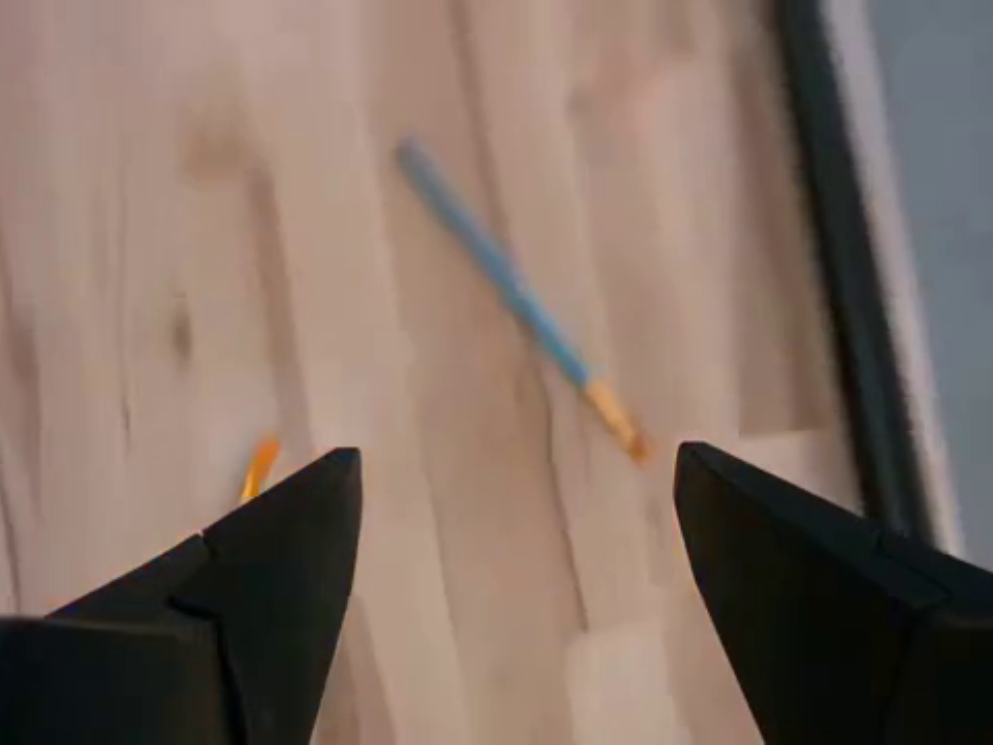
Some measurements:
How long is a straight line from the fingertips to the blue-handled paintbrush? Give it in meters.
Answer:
about 0.191 meters
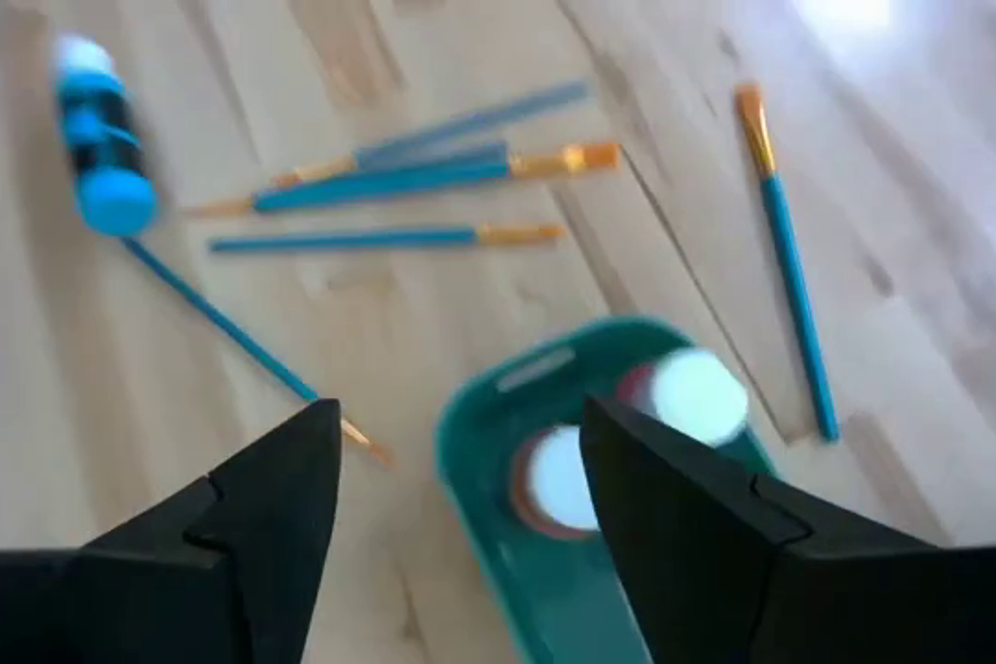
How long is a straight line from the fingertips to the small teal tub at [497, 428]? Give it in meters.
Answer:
about 0.153 meters
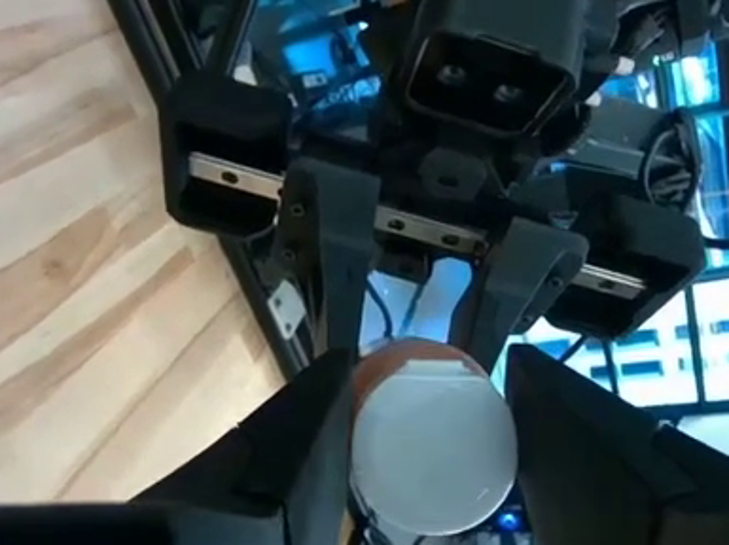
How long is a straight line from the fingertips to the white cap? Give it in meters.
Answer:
about 0.018 meters
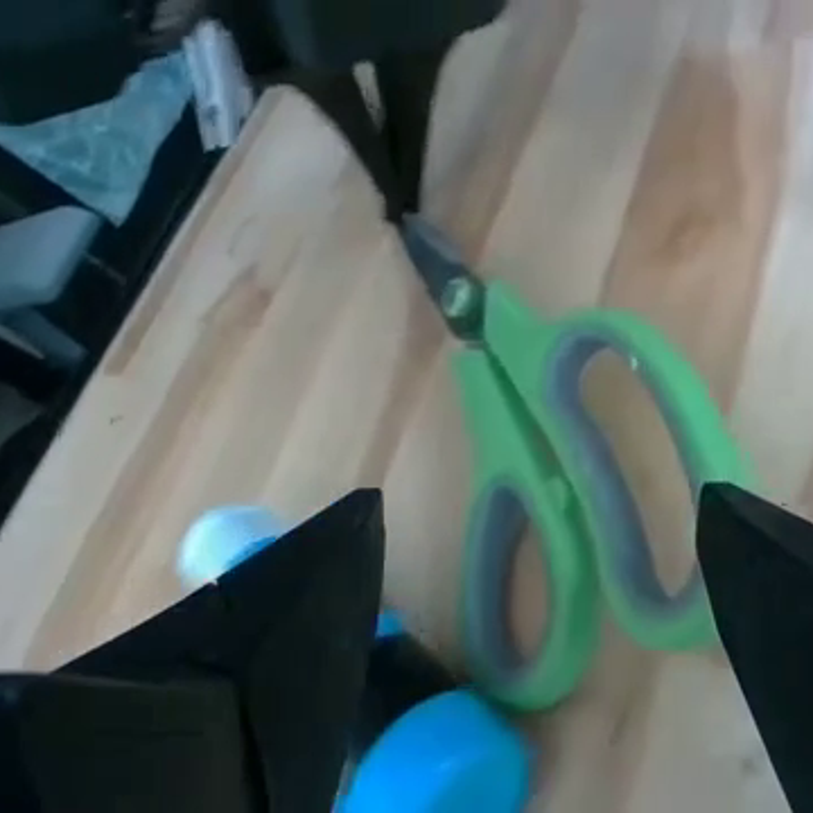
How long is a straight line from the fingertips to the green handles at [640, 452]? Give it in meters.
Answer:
about 0.058 meters
